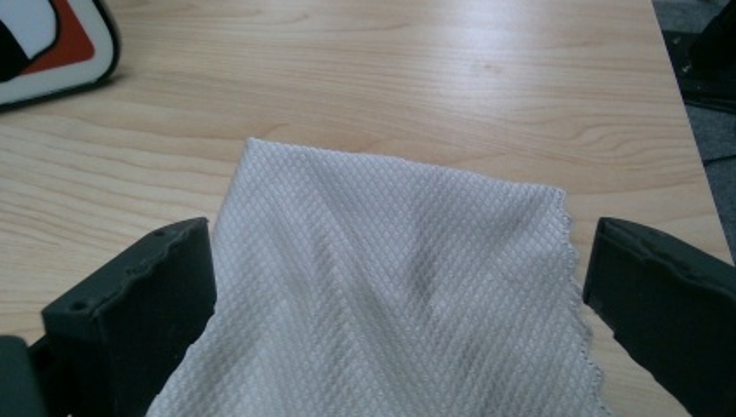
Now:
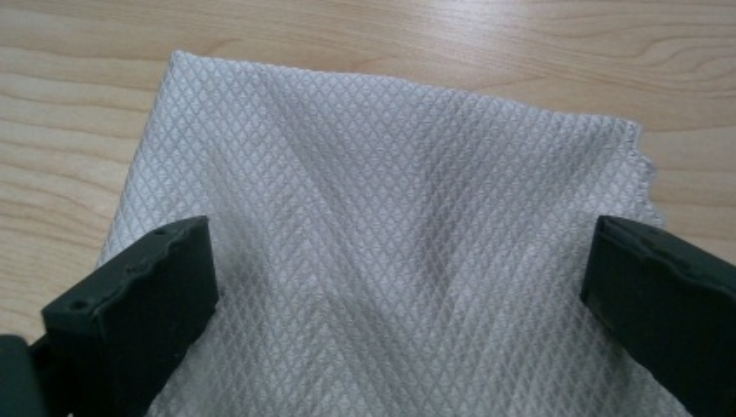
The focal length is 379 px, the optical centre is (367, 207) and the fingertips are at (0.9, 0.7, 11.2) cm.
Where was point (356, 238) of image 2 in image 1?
[368, 265]
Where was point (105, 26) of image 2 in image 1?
[193, 114]
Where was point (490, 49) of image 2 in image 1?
[467, 132]
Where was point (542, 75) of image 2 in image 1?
[504, 152]
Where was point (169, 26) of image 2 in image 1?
[238, 115]
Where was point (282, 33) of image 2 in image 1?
[317, 120]
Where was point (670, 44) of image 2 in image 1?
[598, 129]
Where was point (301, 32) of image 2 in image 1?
[331, 119]
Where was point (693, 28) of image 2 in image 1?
[615, 118]
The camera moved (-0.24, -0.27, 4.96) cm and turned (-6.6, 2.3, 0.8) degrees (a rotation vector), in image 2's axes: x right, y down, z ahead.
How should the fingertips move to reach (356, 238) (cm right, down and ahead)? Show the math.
Same point in image 1: (368, 265)
Lens distortion: small
With the camera's turn undone = (368, 265) rotated by (6.6, -2.3, -0.8) degrees = (353, 221)
Shift in y = 221 - 238 = -17 px
Pixels from centre = 221 - 207 = 14 px
Depth = (focal length * move down - pixels from centre * move ahead) / shift = (379 * (-0.27) - 14 * 4.96) / (-17) = (-102.33 - 69.44) / (-17) = -171.77 / (-17) = 10.1 cm
Right of the camera = (x - centre x) * depth / focal length = (356 - 367) * 10.1 / 379 = -0.3 cm
Down from the camera = (y - centre y) * depth / focal length = (238 - 207) * 10.1 / 379 = 0.8 cm
Offset = (right, down, depth) - fingertips = (-0.3, 0.8, 10.1) - (0.9, 0.7, 11.2) = (-1.2, 0.1, -1.1) cm
Is that point where the fingertips would close? yes
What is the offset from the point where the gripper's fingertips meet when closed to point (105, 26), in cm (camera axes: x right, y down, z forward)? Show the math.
Same point in image 1: (193, 114)
Lens distortion: small
With the camera's turn undone = (193, 114) rotated by (6.6, -2.3, -0.8) degrees = (166, 66)
Shift in x = 166 - 105 = 61 px
Pixels from centre = 166 - 367 = -201 px
Depth = (focal length * move right - pixels from centre * move ahead) / shift = (379 * (-0.24) - (-201) * 4.96) / 61 = (-90.96 - (-996.96)) / 61 = 906 / 61 = 14.9 cm
Right of the camera = (x - centre x) * depth / focal length = (105 - 367) * 14.9 / 379 = -10.3 cm
Down from the camera = (y - centre y) * depth / focal length = (26 - 207) * 14.9 / 379 = -7.1 cm
Offset = (right, down, depth) - fingertips = (-10.3, -7.1, 14.9) - (0.9, 0.7, 11.2) = (-11.2, -7.8, 3.7) cm
Is that point where the fingertips would close? no
